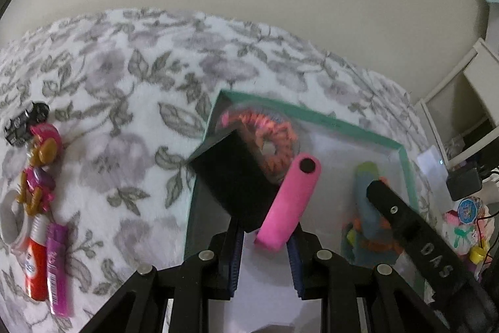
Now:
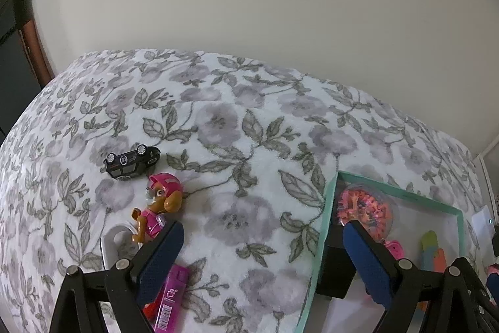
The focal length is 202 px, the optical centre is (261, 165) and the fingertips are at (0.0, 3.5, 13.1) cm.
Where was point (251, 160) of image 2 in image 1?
[131, 96]
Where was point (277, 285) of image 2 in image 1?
[155, 238]
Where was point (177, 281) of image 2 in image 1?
[55, 242]
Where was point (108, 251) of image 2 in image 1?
[4, 223]
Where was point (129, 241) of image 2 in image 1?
[23, 208]
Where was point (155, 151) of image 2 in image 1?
[42, 106]
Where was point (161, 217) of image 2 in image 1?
[37, 170]
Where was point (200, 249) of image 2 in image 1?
[75, 202]
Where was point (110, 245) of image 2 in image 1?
[7, 215]
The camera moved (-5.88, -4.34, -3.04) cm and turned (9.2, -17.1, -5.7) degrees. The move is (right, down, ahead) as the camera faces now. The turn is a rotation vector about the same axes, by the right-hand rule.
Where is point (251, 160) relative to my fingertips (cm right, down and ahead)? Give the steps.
Same point in image 1: (131, 96)
Lens distortion: too large to triangulate
Estimated depth ≈ 23.5 cm
Right of the camera = (x - centre x) · depth / focal length = (251 - 261) · 23.5 / 202 = -1.2 cm
Down from the camera = (y - centre y) · depth / focal length = (160 - 165) · 23.5 / 202 = -0.6 cm
From the fingertips = (right, down, depth) - fingertips = (-1.2, -0.6, 23.5) - (0.0, 3.5, 13.1) = (-1.2, -4.1, 10.4) cm
Between the fingers? no
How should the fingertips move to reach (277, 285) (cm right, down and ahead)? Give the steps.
Same point in image 1: (155, 238)
Lens distortion: too large to triangulate
Estimated depth ≈ 16.3 cm
Right of the camera ≈ 1.5 cm
Down from the camera ≈ 11.1 cm
From the fingertips = (right, down, depth) - fingertips = (1.5, 11.1, 16.3) - (0.0, 3.5, 13.1) = (1.5, 7.6, 3.2) cm
Between the fingers? no
